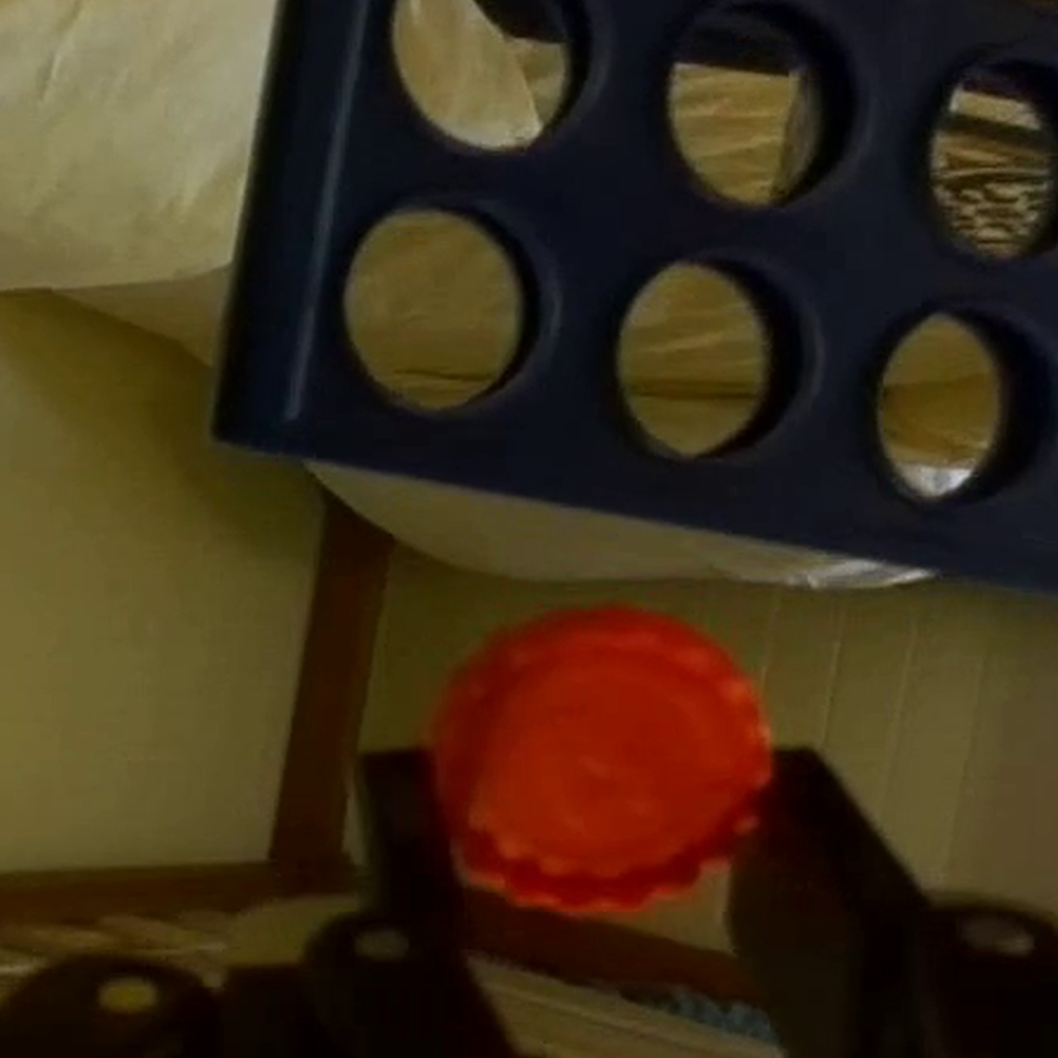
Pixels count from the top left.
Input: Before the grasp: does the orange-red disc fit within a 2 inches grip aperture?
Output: Yep.
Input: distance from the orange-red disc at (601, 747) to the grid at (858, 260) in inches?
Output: 3.7 inches.
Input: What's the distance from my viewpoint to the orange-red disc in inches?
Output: 6.2 inches.
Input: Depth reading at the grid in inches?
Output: 8.6 inches.
